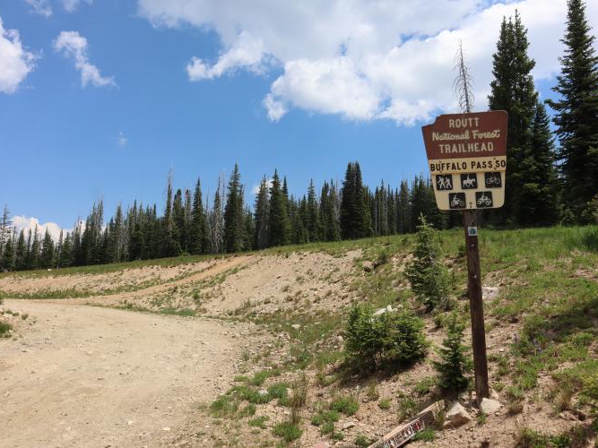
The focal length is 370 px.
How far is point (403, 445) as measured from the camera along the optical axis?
5731mm

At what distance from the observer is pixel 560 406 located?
5.38 meters

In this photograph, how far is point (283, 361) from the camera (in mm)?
11932

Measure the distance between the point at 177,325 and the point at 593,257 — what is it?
674 inches

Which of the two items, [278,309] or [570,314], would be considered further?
[278,309]

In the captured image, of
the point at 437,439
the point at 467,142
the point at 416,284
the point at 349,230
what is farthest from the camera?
the point at 349,230

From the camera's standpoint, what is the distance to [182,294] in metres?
29.7

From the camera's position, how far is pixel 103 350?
12.5 m

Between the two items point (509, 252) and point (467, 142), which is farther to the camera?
point (509, 252)

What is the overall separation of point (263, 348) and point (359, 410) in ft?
23.6

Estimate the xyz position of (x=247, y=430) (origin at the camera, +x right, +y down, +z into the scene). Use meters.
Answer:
(-0.98, 3.95, 6.97)

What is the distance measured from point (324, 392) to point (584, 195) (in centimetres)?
2294

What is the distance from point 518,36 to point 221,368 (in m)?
37.2

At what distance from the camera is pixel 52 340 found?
13238mm

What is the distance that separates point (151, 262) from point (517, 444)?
146 feet

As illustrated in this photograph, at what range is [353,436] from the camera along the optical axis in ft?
20.9

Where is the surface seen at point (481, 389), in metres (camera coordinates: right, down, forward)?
(3.11, 2.82, 6.24)

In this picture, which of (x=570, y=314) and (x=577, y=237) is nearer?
(x=570, y=314)

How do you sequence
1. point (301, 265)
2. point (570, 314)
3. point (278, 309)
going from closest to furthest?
point (570, 314) → point (278, 309) → point (301, 265)

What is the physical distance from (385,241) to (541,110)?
727 inches

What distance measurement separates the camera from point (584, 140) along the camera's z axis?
2228 centimetres

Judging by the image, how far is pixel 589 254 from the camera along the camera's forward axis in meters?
11.7

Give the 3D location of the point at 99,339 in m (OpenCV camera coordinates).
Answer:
(-7.66, 4.42, 13.96)
